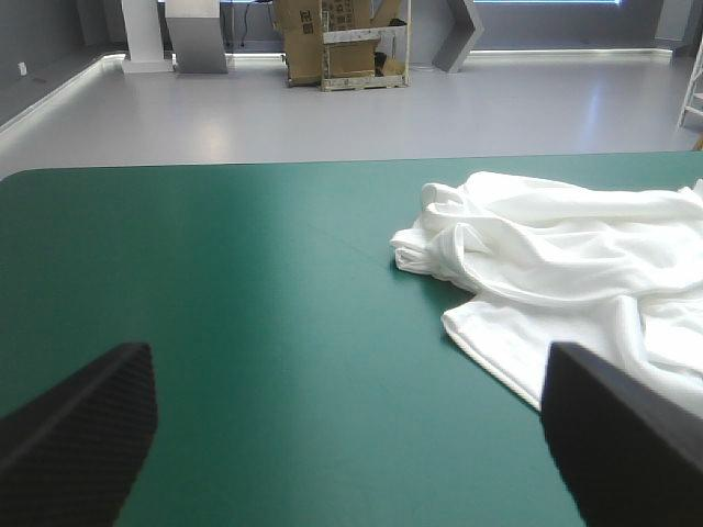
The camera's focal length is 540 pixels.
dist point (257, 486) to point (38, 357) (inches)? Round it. 7 inches.
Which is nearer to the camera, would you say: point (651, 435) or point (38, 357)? Point (651, 435).
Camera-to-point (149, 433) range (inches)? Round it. 5 inches.
